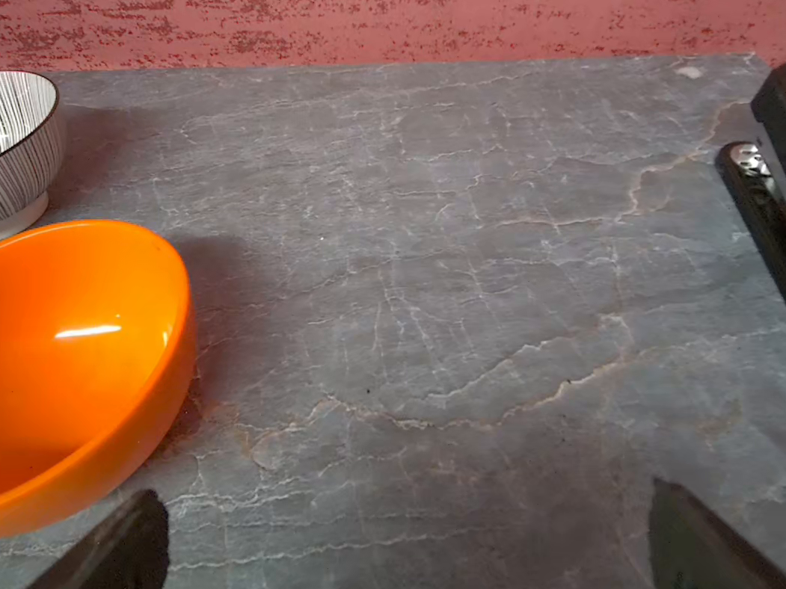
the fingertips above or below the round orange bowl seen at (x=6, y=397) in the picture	below
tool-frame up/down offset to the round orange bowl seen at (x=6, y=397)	down 5.6 cm
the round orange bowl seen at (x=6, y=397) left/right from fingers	left 15.6 cm
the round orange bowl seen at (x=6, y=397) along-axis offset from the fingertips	8.7 cm
